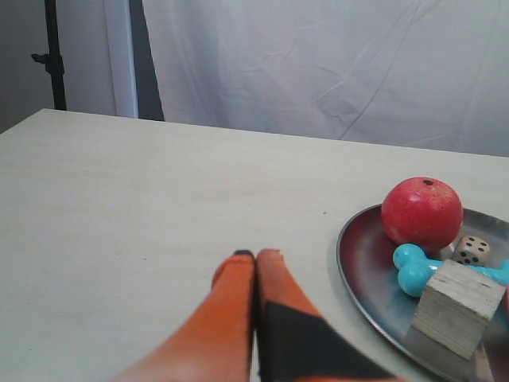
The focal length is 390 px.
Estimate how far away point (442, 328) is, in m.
0.331
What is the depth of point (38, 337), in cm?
31.3
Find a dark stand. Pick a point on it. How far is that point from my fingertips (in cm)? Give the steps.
Where the fingertips would meet: at (258, 277), depth ≈ 12.0 cm
Dark stand: at (55, 56), depth ≈ 73.6 cm
Ahead = object depth − fingertip depth = 73.6 − 12.0 = 61.6 cm
Right of the fingertips ≈ -37.0 cm
Down from the fingertips ≈ -25.0 cm
Distance = √(ahead² + right² + down²) = √(61.6² + (-37.0)² + (-25.0)²) = 76.1 cm
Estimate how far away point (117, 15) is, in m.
0.964
